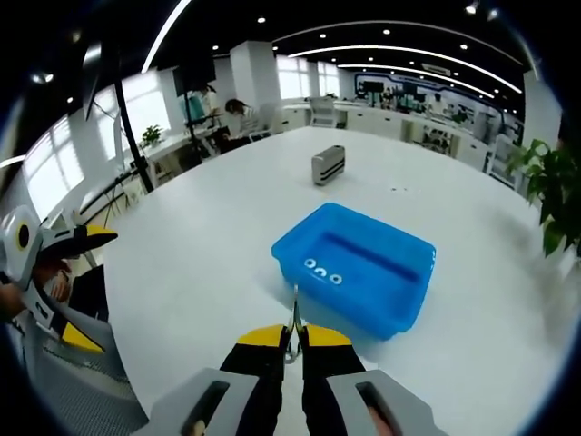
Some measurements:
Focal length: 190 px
What's the camera depth reading for the spot at [239, 239]? Give it in inches.

12.2

What's the camera depth reading for the spot at [229, 232]? Give it in inches.

12.9

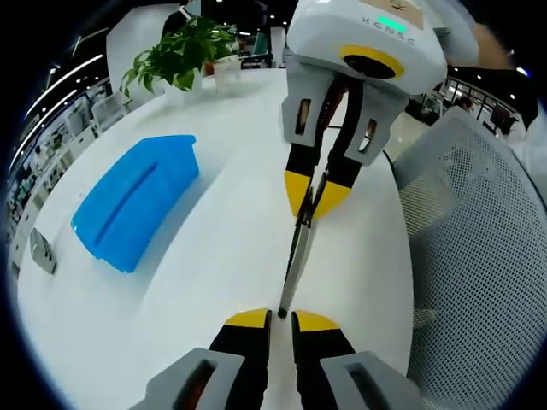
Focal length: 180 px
What's the camera depth reading for the spot at [322, 199]? Give it in inches.

5.5

What's the camera depth reading for the spot at [320, 163]? Give it in inches.

9.1

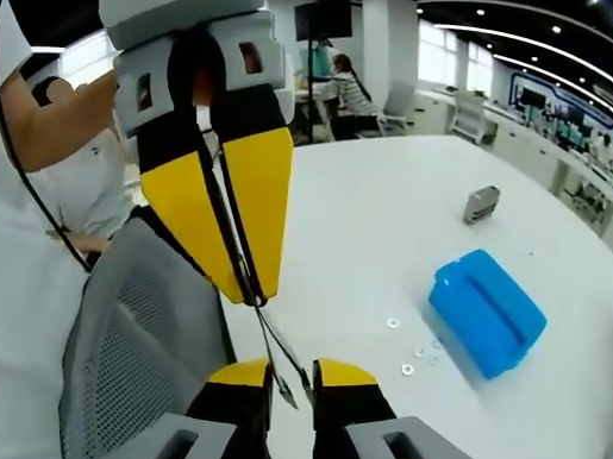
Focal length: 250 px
What's the camera depth reading for the spot at [357, 396]? Give it in inches.

2.9

What's the camera depth reading for the spot at [86, 275]? Give it in inches.

6.4

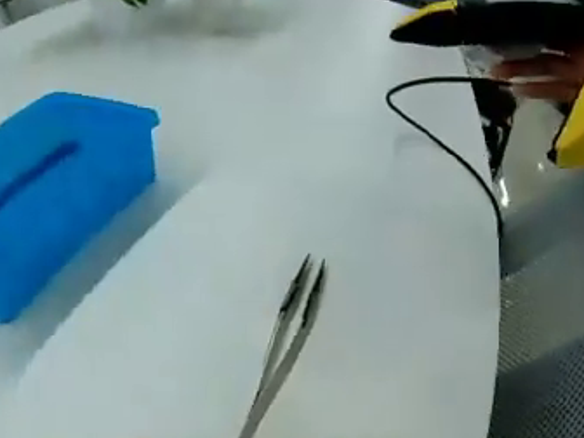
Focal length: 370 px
What's the camera depth reading for the spot at [18, 199]? Give it in inches.

8.7

What's the camera depth reading for the spot at [2, 322]? Give it in inches.

5.9

